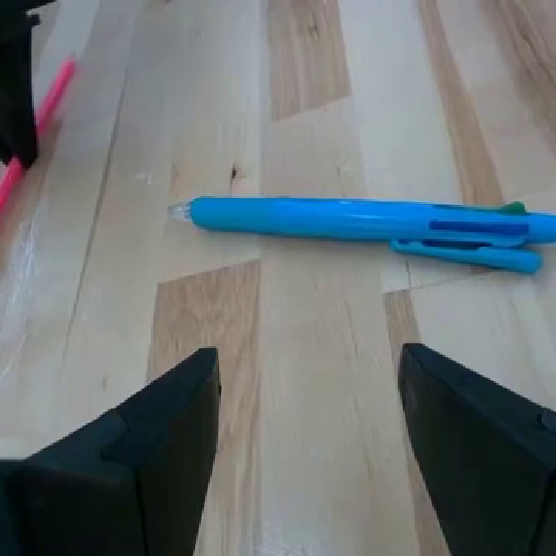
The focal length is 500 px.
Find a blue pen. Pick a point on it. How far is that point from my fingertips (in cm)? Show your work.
Where the fingertips would meet: at (315, 370), depth ≈ 11.0 cm
Blue pen: at (462, 233), depth ≈ 15.4 cm
Ahead = object depth - fingertip depth = 15.4 - 11.0 = 4.4 cm
Right of the fingertips ≈ 4.9 cm
Down from the fingertips ≈ -3.4 cm
Distance = √(ahead² + right² + down²) = √(4.4² + 4.9² + (-3.4)²) = 7.4 cm
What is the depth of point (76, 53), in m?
0.351
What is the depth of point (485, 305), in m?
0.149
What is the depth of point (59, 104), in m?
0.322
